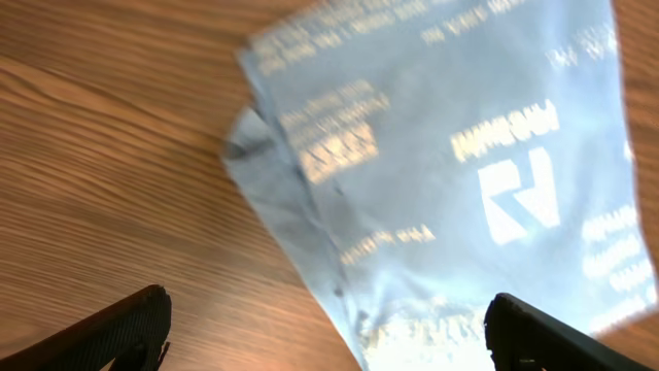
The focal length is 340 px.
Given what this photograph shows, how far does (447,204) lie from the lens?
0.657 ft

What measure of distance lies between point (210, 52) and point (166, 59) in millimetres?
24

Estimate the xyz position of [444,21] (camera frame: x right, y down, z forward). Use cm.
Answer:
(6.3, -9.2, 18.5)

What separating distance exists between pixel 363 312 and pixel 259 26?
0.186 metres

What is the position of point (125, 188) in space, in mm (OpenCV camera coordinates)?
(-122, 1, 197)

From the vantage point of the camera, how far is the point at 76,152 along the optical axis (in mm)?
190

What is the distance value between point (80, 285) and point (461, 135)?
0.254 meters

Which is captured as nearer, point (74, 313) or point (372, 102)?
point (372, 102)

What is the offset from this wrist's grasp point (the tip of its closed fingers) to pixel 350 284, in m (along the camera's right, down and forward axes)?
(0.014, 0.031, 0.124)

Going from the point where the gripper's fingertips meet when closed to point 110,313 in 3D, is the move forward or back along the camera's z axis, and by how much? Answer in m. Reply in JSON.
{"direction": "back", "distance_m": 0.022}

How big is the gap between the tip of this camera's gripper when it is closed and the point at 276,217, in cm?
11.9

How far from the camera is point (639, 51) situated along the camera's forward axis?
0.197m

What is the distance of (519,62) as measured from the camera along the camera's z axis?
0.189 metres

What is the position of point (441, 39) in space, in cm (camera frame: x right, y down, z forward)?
(6.2, -8.2, 18.7)

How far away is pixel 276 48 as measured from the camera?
184 mm

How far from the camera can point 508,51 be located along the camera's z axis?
0.188 meters

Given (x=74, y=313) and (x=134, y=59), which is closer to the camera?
(x=134, y=59)

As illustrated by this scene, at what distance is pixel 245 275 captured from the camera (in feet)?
0.711

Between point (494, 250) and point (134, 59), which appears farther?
point (494, 250)

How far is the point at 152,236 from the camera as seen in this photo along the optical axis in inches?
8.12

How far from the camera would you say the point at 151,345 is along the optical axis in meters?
0.087

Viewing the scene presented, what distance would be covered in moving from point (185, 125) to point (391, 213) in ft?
0.430

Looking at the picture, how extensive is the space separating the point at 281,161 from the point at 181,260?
9.1 centimetres

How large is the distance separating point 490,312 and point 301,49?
156mm

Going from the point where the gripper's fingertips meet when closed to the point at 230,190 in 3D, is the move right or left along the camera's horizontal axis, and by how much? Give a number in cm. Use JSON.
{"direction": "left", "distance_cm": 6.0}
